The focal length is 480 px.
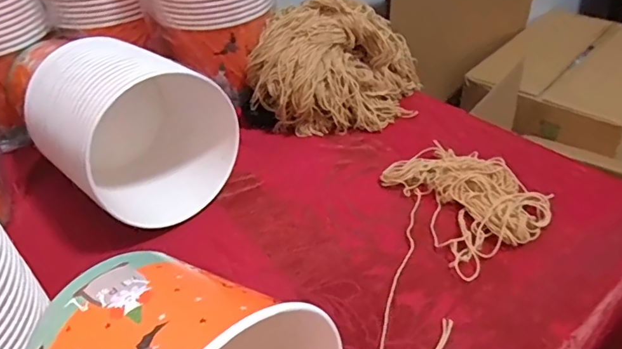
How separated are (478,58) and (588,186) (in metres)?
1.322

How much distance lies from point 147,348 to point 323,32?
0.479 m

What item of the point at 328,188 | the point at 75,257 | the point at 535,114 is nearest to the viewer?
the point at 75,257

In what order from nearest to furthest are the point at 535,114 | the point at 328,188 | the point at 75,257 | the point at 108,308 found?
the point at 108,308
the point at 75,257
the point at 328,188
the point at 535,114

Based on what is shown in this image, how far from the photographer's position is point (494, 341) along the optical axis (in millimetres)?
397

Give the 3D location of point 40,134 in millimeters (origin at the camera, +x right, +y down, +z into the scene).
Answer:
(-284, -42, 506)

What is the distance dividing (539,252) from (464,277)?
0.270ft

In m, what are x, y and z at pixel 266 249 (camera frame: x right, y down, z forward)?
(-0.045, 0.076, 0.491)

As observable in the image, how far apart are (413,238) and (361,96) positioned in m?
0.224

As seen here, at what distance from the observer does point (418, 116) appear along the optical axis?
66.5 cm

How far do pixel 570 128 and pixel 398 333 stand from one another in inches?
42.59

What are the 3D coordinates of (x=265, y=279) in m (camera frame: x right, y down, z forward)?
(-0.043, 0.099, 0.458)

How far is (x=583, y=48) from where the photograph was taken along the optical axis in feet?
5.152

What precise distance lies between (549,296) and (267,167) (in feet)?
1.076

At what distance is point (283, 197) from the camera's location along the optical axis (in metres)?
0.551

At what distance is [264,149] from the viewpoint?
61.3cm

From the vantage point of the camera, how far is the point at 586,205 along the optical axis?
1.611ft

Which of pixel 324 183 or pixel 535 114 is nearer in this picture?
pixel 324 183

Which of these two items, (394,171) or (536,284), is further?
(394,171)

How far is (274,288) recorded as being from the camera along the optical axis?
0.448 m

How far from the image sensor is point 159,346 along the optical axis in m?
0.237

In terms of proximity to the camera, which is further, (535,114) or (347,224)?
(535,114)

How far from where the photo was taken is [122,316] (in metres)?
0.264
